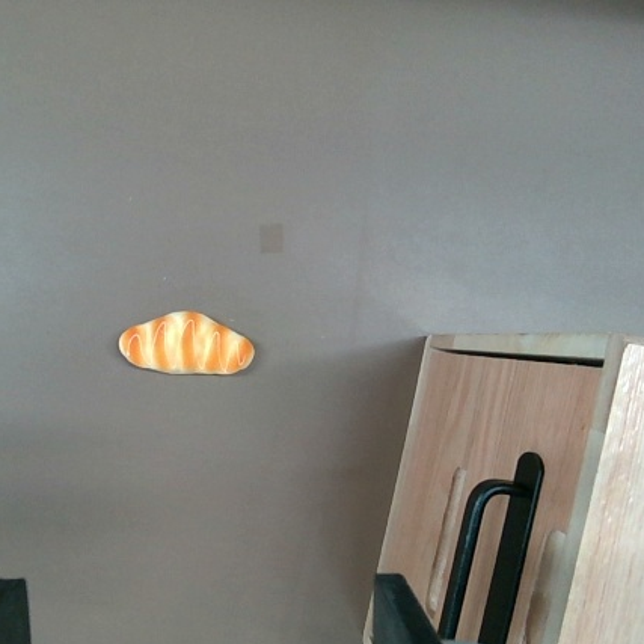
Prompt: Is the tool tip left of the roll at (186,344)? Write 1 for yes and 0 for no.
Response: 0

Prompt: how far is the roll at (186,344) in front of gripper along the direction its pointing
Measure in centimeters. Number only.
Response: 42.4

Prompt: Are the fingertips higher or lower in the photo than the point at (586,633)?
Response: higher

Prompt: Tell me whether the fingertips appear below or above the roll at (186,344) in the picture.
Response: below

